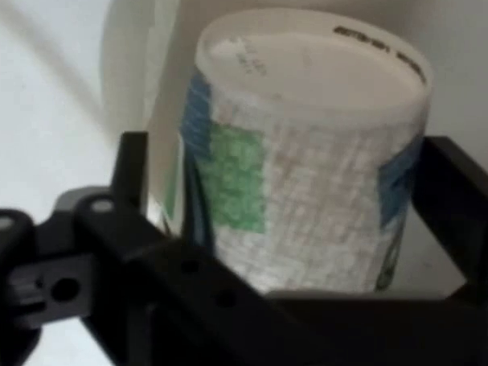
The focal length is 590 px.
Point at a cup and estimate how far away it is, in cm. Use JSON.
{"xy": [305, 194], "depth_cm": 13.3}
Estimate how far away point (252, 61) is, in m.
0.145
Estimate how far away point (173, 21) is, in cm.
18.0
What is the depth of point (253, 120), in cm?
13.2
